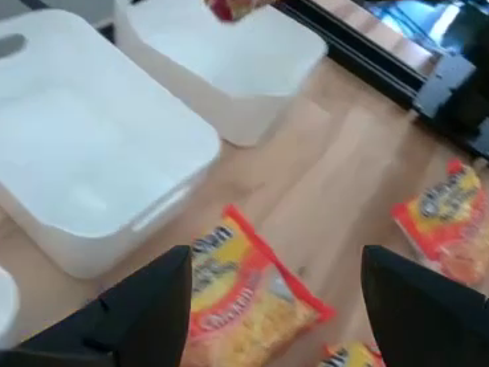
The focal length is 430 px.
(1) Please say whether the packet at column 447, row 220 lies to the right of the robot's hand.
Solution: yes
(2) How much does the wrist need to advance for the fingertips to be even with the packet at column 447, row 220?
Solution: Something like 11.6 inches.
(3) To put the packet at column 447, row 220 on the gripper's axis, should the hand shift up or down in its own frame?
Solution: You'd move down.
